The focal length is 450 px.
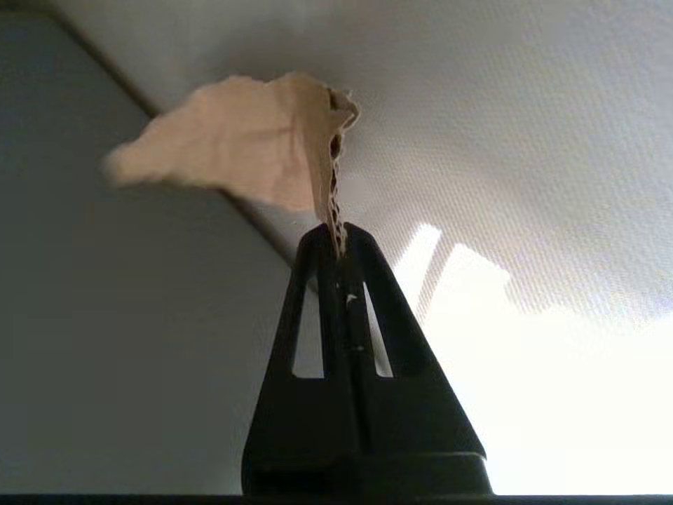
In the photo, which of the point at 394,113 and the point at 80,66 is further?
the point at 80,66

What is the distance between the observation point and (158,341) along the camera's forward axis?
6.30 inches

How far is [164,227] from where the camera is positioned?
0.192m

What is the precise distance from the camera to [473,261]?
14.6 cm

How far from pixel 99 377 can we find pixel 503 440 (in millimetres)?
143

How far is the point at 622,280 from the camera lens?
120 millimetres

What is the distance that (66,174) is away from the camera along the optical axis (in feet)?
0.619

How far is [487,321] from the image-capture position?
15.0cm

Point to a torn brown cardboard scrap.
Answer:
(261,144)

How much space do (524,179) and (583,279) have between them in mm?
31

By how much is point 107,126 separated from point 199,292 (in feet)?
0.349

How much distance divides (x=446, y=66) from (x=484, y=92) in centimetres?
1.3

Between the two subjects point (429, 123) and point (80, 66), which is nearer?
point (429, 123)

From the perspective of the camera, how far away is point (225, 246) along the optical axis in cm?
19.7

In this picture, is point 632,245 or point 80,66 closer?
point 632,245

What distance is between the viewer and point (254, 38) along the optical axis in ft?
0.570

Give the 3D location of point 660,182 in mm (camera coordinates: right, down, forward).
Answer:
(72, -16, 108)

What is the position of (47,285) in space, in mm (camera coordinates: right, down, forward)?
(-106, 12, 156)
